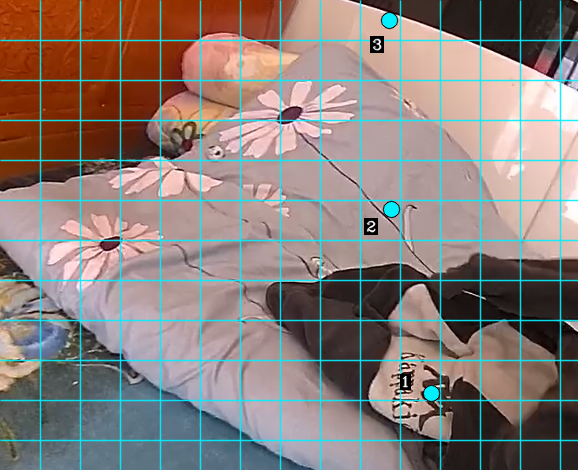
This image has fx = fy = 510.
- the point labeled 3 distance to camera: 1611 mm
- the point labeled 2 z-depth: 886 mm
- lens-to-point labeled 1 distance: 431 mm
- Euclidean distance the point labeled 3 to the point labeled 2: 1021 mm
